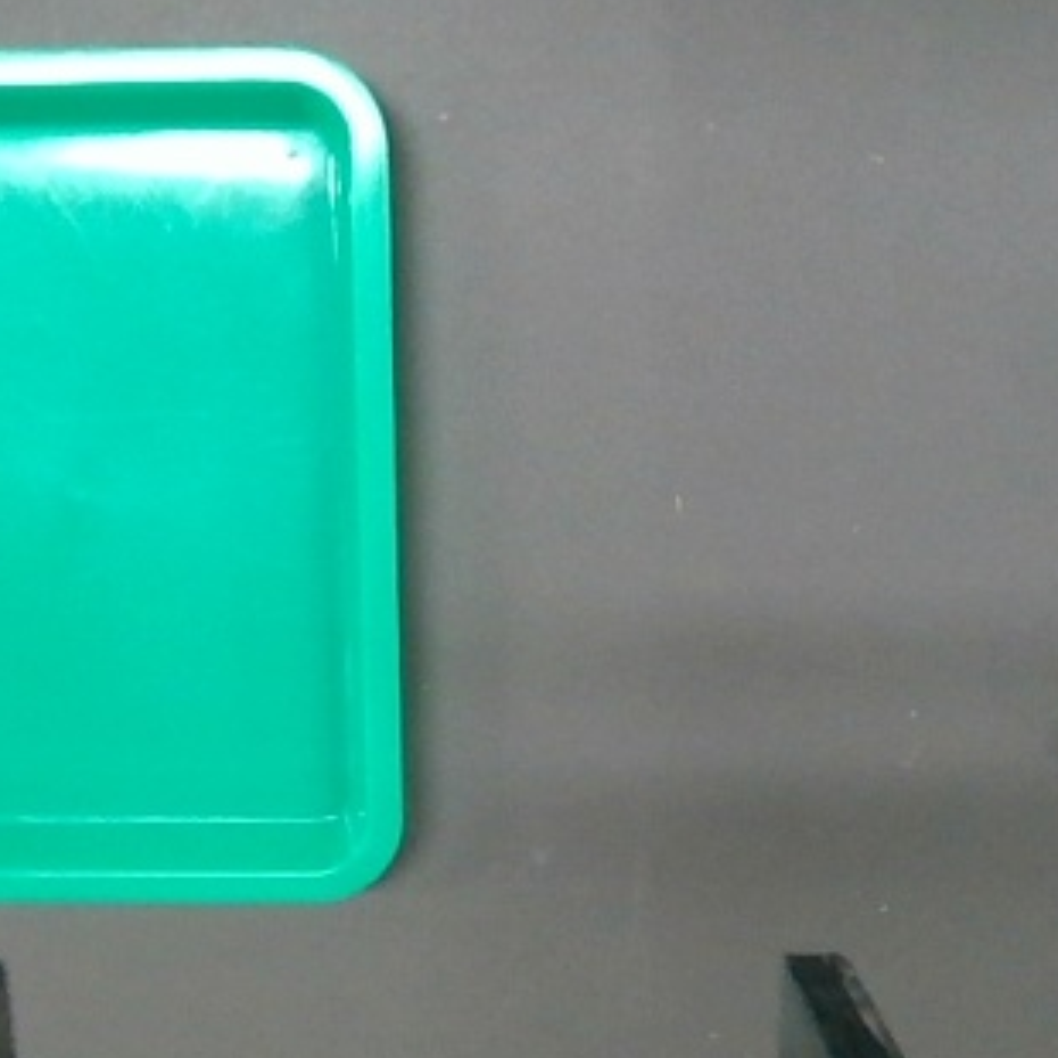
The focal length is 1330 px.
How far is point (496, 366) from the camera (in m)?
0.524
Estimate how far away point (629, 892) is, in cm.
56.3
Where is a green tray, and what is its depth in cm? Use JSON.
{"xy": [46, 312], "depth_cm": 52.3}
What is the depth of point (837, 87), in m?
0.502
